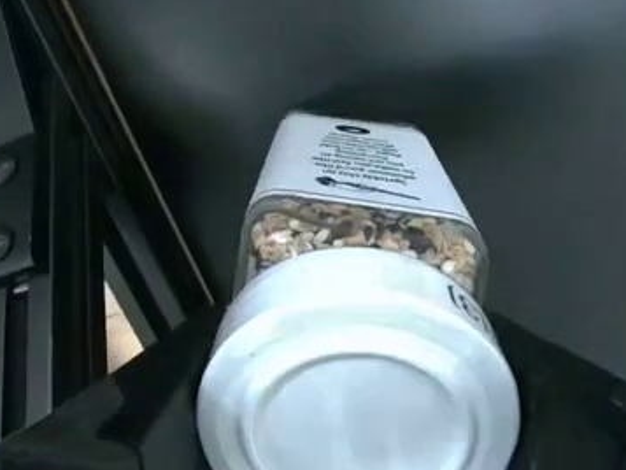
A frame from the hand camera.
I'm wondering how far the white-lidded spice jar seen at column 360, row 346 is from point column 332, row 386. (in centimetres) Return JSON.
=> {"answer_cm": 0.8}
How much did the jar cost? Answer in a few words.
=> Can't tell from the photo.
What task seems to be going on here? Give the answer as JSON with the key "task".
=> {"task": "picking up or holding a seasoning jar with a gripper"}
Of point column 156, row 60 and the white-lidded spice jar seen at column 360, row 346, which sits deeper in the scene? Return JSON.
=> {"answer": "point column 156, row 60"}
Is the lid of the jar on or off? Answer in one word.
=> On
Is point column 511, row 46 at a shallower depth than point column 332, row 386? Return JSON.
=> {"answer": false}
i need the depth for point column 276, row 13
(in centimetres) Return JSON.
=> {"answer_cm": 16.1}
